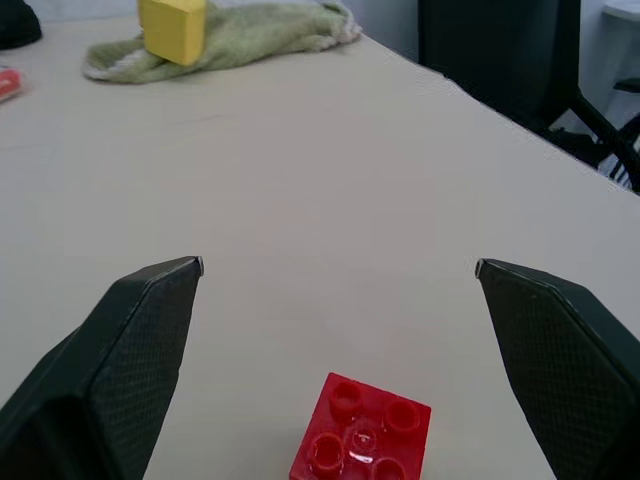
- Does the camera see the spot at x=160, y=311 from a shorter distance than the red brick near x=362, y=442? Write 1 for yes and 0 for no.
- 1
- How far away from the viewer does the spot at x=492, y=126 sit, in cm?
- The spot at x=492, y=126 sits about 34.5 centimetres away.
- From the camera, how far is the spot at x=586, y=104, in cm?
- Around 88.1 centimetres.
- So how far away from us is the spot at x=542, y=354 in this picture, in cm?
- Close to 7.3 centimetres.
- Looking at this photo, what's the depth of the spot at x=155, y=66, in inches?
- About 16.6 inches.
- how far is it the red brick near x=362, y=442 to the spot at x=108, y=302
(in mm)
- They're about 83 millimetres apart.
